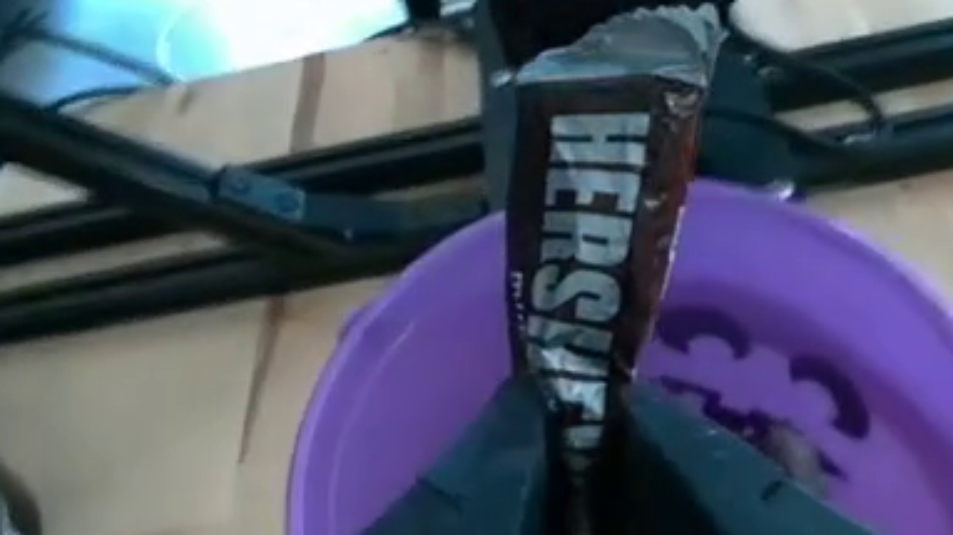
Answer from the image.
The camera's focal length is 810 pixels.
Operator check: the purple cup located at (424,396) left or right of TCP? left
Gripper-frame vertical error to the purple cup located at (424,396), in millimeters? down by 48 millimeters
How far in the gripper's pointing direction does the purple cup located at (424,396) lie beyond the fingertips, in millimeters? about 89 millimeters
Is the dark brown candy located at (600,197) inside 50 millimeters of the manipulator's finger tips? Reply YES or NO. YES
